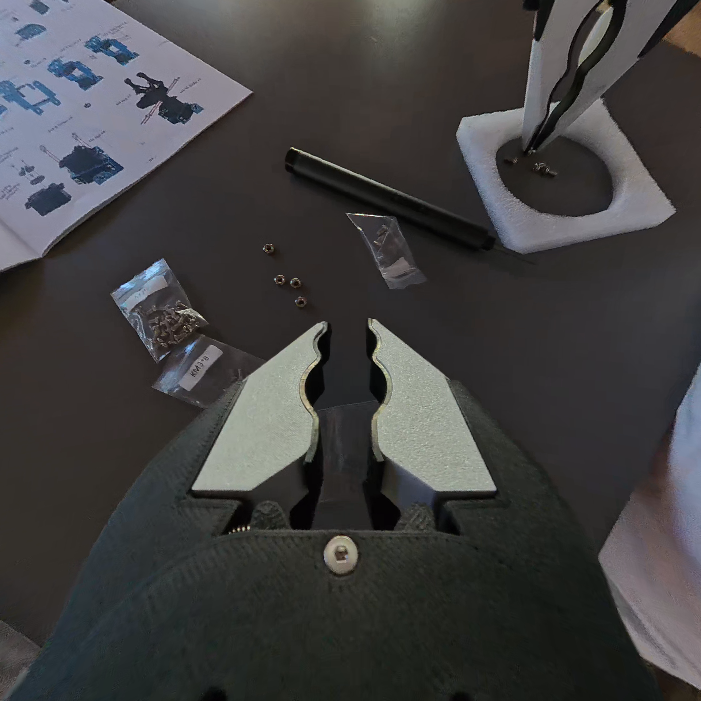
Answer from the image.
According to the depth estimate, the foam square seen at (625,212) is 21 cm from the camera.
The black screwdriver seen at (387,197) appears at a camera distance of 20 cm.
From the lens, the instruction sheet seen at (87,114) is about 24 cm away.
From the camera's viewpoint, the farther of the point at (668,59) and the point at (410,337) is the point at (668,59).
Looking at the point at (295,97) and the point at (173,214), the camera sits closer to the point at (173,214).
